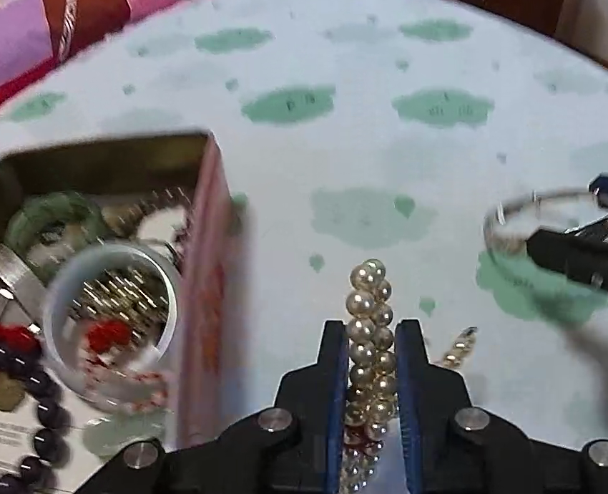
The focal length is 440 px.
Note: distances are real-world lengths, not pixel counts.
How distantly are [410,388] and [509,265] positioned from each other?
13.7 cm

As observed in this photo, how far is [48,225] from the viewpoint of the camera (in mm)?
235

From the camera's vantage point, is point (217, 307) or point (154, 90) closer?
point (217, 307)

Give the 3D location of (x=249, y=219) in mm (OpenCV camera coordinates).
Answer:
(-29, -14, 235)

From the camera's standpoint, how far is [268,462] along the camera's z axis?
0.243ft

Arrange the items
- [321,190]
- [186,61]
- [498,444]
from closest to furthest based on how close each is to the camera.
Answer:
1. [498,444]
2. [321,190]
3. [186,61]

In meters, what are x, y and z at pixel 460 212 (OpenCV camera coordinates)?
(0.084, -0.018, 0.226)

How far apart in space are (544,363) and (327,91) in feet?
0.754

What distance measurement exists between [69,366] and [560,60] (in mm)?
417

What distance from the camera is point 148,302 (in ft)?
0.614

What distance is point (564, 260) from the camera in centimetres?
14.9

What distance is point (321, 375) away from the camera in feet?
0.321

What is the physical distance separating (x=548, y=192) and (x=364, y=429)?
0.605ft

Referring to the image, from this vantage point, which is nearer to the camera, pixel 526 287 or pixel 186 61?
pixel 526 287

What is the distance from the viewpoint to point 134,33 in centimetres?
39.1

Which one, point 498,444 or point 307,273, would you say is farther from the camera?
point 307,273

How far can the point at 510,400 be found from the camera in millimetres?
159

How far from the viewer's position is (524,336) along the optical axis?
0.578 feet

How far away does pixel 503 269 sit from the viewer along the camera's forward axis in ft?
0.656

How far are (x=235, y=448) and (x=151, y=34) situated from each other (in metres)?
0.420

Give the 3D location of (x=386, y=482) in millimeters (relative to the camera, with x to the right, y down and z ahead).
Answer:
(28, 88, 144)

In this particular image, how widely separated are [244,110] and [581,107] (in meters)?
0.251

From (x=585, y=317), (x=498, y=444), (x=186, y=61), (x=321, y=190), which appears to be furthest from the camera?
(x=186, y=61)
